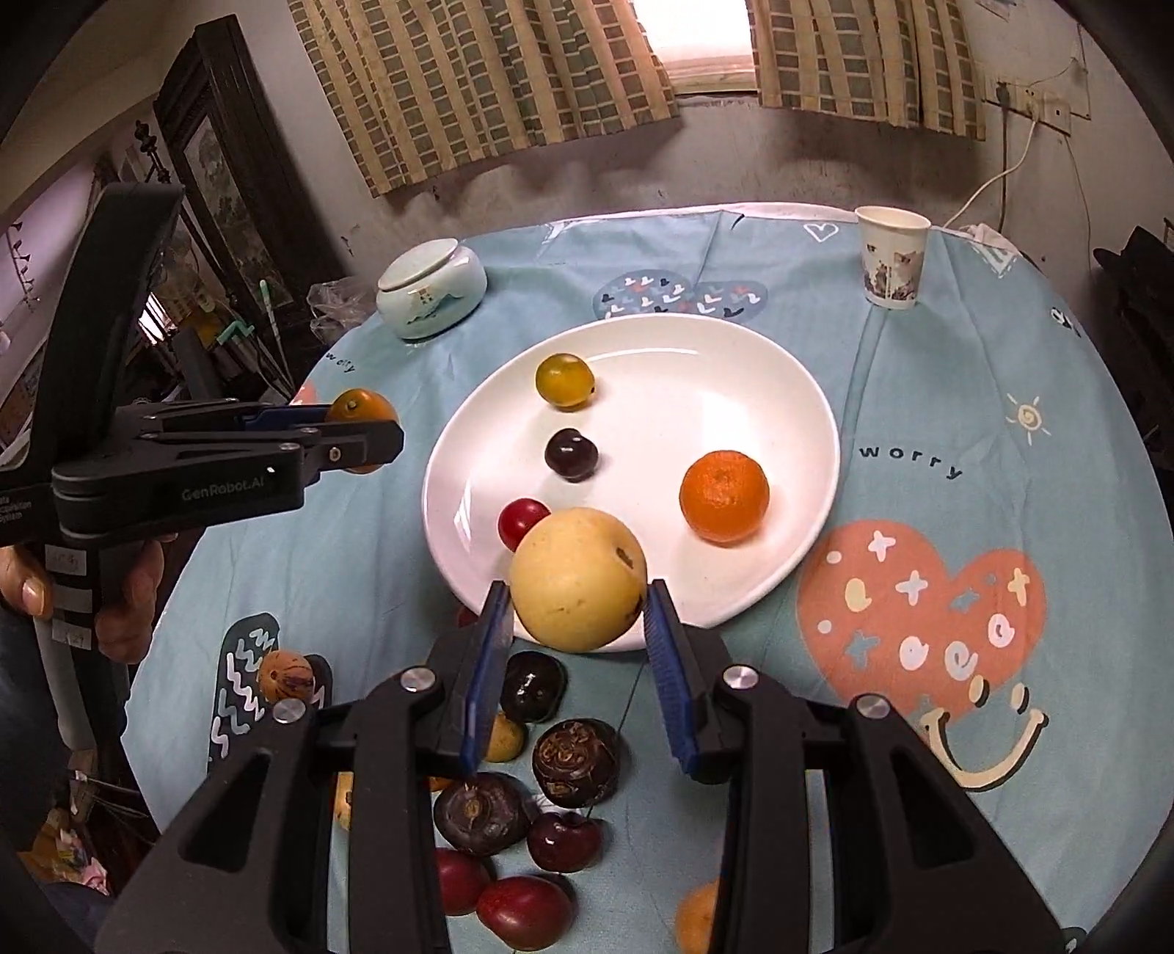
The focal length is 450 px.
<question>Suppose the length of the lidded ceramic jar at 432,288 minus the length of the tangerine at 724,497 came out below zero. Must something have gone wrong?</question>
<answer>Yes</answer>
<question>If objects are stored in an array ordered by image column, with index 0 at the left, which gets index 0: the lidded ceramic jar at 432,288 or the paper cup at 891,255?</question>
<answer>The lidded ceramic jar</answer>
<question>If the arm must stay on the far side of the dark cherry at 571,455 from the greenish-orange citrus at 361,406, which side of the dark cherry at 571,455 should it be on, right or left?</question>
<answer>Right</answer>
<question>Poking the greenish-orange citrus at 361,406 so it moves away from the image's vertical centre line: right or left side?</question>
<answer>Right</answer>
<question>If sunlight bounced off a mirror at the tangerine at 724,497 and landed on the lidded ceramic jar at 432,288, which way in the frame would the reflected light travel, left or right?</question>
<answer>Left</answer>
<question>With sorted(objs, key=lambda o: -o.x), would the paper cup at 891,255 appear after or before a detection at the image's centre column?</question>
<answer>Before</answer>
